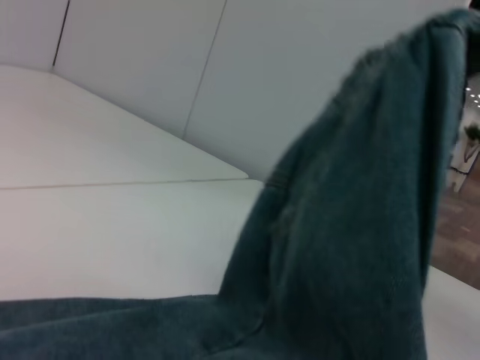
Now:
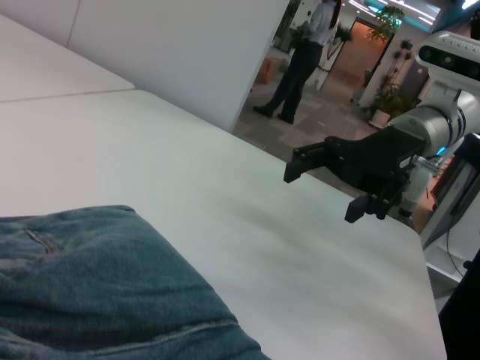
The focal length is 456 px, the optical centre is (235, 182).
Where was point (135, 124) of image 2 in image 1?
[244, 215]
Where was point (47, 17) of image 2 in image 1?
[165, 109]
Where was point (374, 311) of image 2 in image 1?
out of view
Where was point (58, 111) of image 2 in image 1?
[151, 198]
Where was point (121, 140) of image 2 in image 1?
[222, 235]
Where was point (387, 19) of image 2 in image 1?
out of view
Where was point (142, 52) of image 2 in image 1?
[259, 139]
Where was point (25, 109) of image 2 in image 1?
[112, 194]
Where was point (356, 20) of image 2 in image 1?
out of view
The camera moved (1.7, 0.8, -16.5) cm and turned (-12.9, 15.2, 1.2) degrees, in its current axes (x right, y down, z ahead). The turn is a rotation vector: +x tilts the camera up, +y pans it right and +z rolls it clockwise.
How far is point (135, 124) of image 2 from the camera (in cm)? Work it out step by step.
Same point in image 1: (244, 215)
Lens distortion: small
With the camera's turn undone = (244, 215) rotated by (12.9, -15.2, -1.2) degrees = (119, 112)
Disparity in x = 119 − 135 = -16 px
Pixels from centre = 119 − 235 = -116 px
Depth = (focal length × move right − pixels from centre × move ahead) / disparity = (456 × 1.7 − (-116) × (-16.5)) / (-16) = (775.2 − 1914) / (-16) = -1138.8 / (-16) = 71.2 cm
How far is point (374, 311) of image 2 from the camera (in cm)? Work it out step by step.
Same point in image 1: out of view, so can't triangulate
Estimated depth ≈ 48.3 cm
